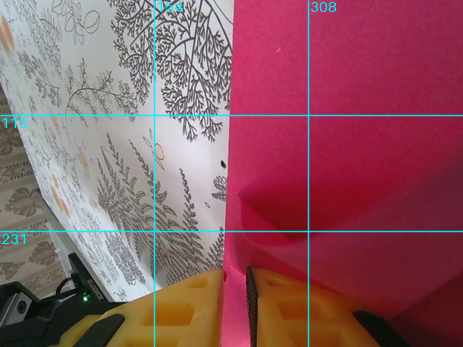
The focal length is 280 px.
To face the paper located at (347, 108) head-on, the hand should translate two centimetres to the right and six centimetres up.
